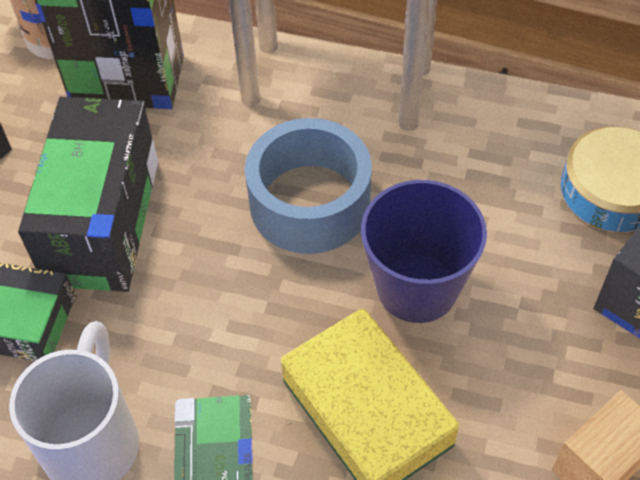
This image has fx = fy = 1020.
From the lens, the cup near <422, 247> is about 781 mm away.
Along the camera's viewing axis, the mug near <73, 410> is 721 mm out.
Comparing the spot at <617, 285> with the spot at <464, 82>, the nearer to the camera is the spot at <617, 285>.
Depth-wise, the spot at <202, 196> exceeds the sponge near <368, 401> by 142 mm.
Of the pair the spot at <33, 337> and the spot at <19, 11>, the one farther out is the spot at <19, 11>.
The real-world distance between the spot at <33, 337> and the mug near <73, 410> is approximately 59 mm.
